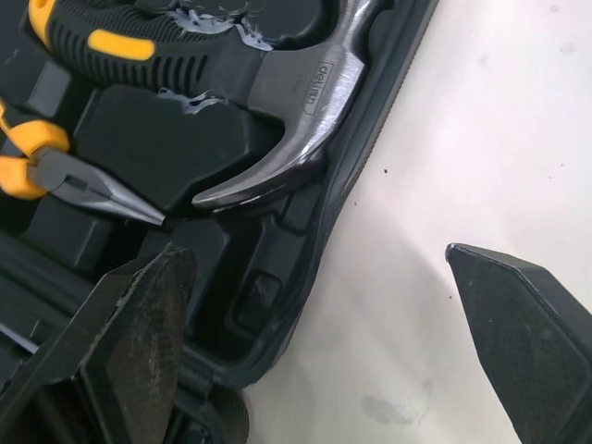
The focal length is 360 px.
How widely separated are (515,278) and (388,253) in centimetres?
6.4

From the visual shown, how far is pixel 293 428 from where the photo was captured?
135mm

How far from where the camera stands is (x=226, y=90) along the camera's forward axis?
141 millimetres

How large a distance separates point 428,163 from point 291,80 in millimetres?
59

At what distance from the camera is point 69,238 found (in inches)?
5.96

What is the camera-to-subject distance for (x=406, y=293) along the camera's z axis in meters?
0.132

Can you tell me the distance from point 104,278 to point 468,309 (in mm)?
84

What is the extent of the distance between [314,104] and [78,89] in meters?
0.114

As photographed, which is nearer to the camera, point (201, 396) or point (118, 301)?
point (118, 301)

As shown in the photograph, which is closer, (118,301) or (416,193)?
(118,301)

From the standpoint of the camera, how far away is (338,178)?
123 mm

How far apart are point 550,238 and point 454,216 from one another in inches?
1.22

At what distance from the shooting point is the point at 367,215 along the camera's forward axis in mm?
139

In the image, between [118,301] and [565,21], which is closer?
[118,301]

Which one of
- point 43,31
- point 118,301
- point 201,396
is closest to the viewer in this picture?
point 118,301

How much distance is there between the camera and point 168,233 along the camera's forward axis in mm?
140

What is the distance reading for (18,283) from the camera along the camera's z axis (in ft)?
0.494

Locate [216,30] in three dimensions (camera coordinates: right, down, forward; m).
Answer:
(-0.031, -0.077, 0.145)

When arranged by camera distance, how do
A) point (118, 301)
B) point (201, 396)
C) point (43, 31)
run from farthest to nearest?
point (43, 31) → point (201, 396) → point (118, 301)

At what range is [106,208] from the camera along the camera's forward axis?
144 mm

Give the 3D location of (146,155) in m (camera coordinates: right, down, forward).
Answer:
(-0.059, -0.027, 0.146)

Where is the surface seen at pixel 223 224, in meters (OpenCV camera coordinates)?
(-0.026, 0.000, 0.134)
